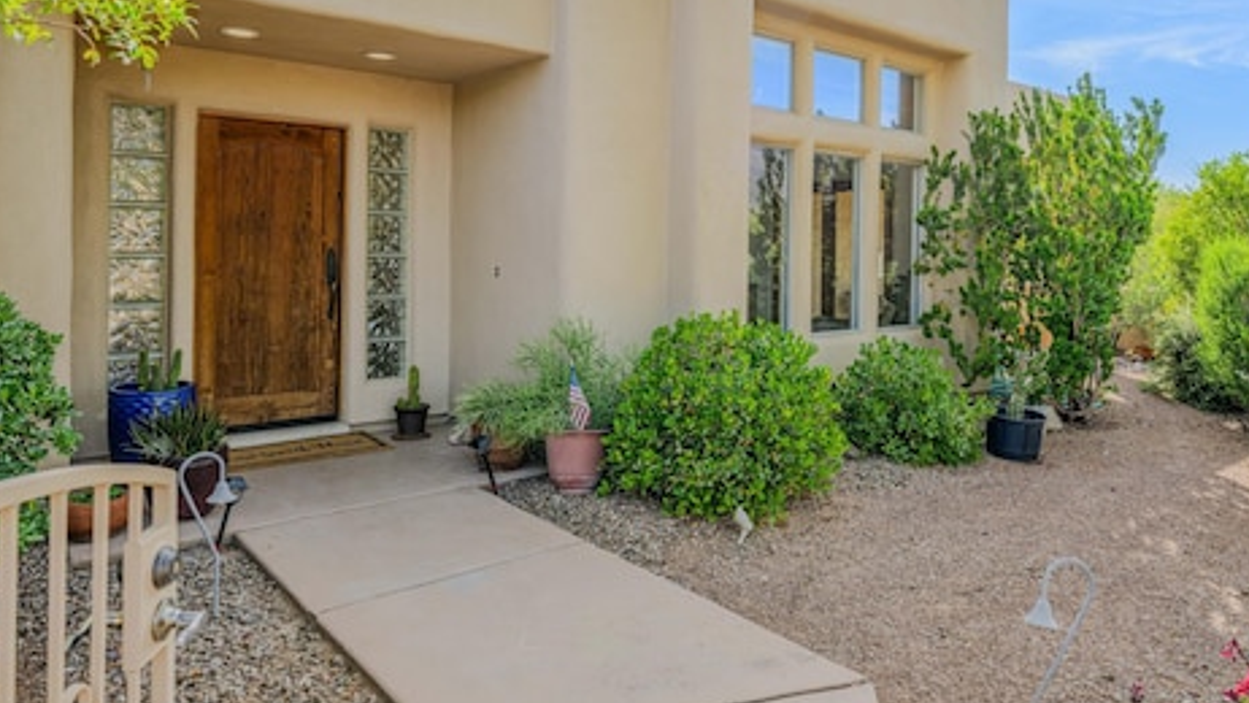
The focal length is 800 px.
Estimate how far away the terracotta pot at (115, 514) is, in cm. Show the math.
Endpoints: (66, 517), (128, 517)
True size ≈ 35.7 cm
Size in the image = 128 - 66 = 62 px
Distance = focal length * true size / size in the image = 800 * 35.7 / 62 = 460.6 cm
